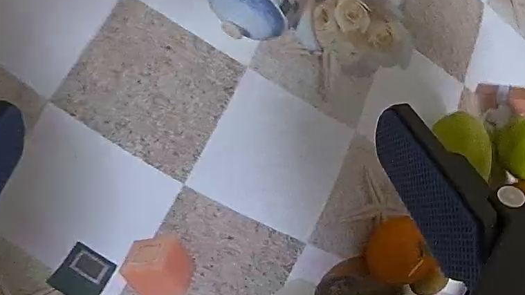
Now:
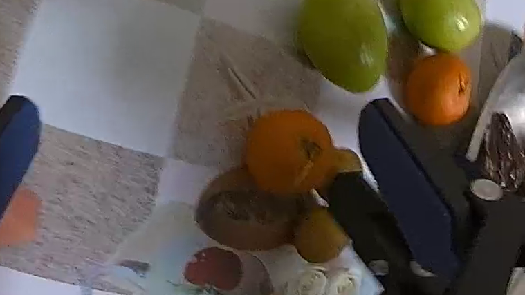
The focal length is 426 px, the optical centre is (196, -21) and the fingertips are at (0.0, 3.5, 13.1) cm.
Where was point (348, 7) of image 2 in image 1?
[472, 140]
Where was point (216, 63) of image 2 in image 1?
[358, 171]
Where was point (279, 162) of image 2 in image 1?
[397, 258]
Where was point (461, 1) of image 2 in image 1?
out of view
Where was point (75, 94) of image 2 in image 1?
[245, 181]
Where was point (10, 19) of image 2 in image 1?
[203, 108]
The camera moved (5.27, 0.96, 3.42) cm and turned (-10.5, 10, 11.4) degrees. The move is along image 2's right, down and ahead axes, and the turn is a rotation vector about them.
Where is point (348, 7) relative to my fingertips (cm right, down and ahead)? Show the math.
In image 1: (472, 140)
Lens distortion: too large to triangulate
Depth by eye ≈ 17.1 cm
Right of the camera ≈ 6.4 cm
Down from the camera ≈ 1.2 cm
From the fingertips = (right, down, depth) - fingertips = (6.4, 1.2, 17.1) - (0.0, 3.5, 13.1) = (6.4, -2.3, 4.0) cm
Is that point where the fingertips would close? no
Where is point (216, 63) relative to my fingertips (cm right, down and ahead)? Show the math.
In image 1: (358, 171)
Lens distortion: too large to triangulate
Depth by eye ≈ 18.1 cm
Right of the camera = (x - centre x) × depth / focal length = (216 - 196) × 18.1 / 426 = 0.8 cm
Down from the camera = (y - centre y) × depth / focal length = (63 - (-21)) × 18.1 / 426 = 3.6 cm
From the fingertips = (right, down, depth) - fingertips = (0.8, 3.6, 18.1) - (0.0, 3.5, 13.1) = (0.8, 0.1, 5.0) cm
Is that point where the fingertips would close? no
